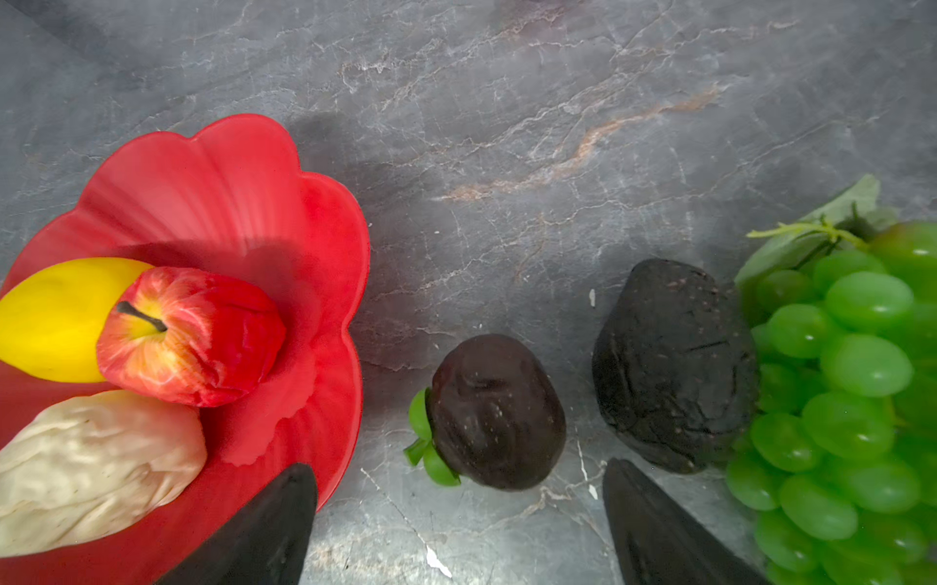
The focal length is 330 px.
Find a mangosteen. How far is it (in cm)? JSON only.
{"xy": [496, 410], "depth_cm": 12.0}
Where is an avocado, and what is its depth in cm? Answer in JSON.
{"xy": [674, 364], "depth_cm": 11.3}
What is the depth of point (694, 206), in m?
0.177
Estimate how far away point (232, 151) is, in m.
0.200
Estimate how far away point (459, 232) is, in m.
0.203
